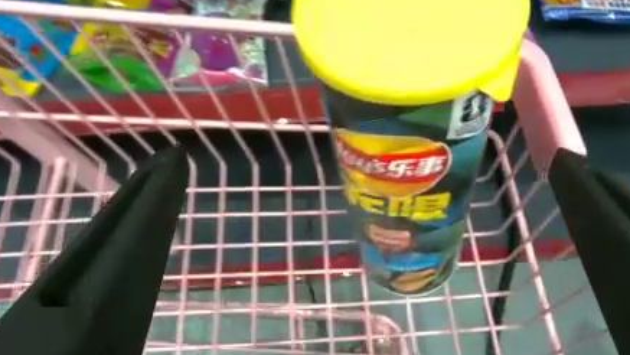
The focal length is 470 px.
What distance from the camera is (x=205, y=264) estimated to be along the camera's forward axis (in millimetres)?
845

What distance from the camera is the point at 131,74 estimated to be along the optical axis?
0.54 meters

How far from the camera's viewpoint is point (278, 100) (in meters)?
0.52

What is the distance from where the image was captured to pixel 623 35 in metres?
0.54

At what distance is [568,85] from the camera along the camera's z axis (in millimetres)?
519

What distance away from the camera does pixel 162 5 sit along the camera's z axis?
581mm

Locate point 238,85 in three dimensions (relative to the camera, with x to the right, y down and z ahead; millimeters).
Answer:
(-81, -98, 515)

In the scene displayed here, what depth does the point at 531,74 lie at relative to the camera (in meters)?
0.24

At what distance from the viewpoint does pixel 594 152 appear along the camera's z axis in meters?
0.93

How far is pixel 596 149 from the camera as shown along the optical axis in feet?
3.06
